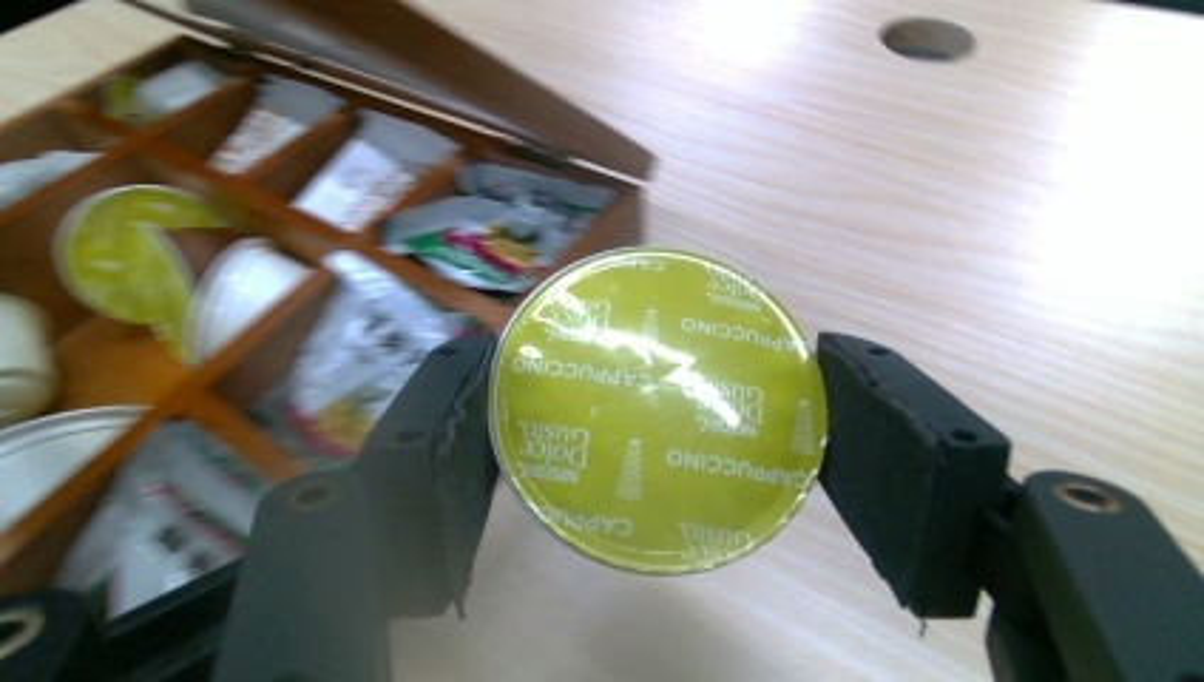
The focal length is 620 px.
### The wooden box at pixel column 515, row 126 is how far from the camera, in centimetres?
The depth is 19.3 cm.

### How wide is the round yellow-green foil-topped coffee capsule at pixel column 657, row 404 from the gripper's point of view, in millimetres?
I'd say 48 mm.

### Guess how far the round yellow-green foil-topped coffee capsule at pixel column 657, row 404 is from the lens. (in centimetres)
The round yellow-green foil-topped coffee capsule at pixel column 657, row 404 sits about 8.7 cm away.

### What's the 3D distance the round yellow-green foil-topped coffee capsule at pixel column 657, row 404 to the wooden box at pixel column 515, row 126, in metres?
Just about 0.135 m.

